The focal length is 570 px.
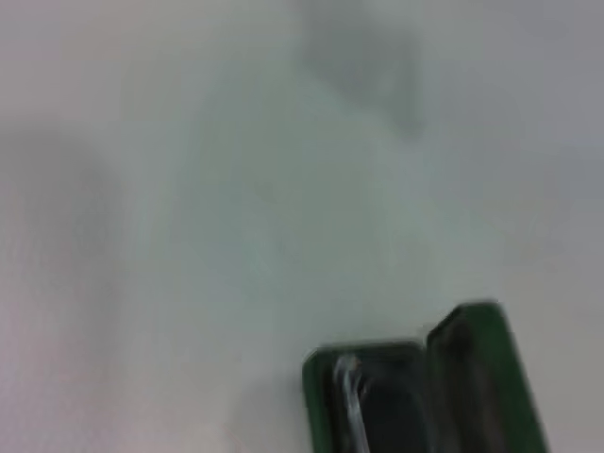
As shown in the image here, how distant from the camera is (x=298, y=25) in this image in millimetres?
370

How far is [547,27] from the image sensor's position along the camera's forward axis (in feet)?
1.53

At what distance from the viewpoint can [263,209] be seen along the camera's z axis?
12.18 inches

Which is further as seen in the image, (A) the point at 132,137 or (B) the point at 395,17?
(B) the point at 395,17

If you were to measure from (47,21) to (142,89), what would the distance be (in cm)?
5.9

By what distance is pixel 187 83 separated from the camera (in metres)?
0.32

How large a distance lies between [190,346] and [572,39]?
0.40 meters

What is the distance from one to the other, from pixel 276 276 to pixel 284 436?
0.08 metres

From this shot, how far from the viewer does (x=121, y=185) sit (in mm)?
282

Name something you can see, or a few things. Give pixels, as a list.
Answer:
- glasses [351, 381]
- case [425, 395]

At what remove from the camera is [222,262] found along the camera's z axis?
0.947 feet

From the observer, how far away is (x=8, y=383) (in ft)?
0.75

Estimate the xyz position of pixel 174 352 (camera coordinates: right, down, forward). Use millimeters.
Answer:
(-61, 57, 260)

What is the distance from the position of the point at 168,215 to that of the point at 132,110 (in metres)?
0.06

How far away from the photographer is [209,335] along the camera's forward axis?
270mm

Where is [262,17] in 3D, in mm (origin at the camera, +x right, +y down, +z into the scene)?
(-29, -132, 360)

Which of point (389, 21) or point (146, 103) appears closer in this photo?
point (146, 103)

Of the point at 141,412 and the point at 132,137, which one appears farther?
the point at 132,137
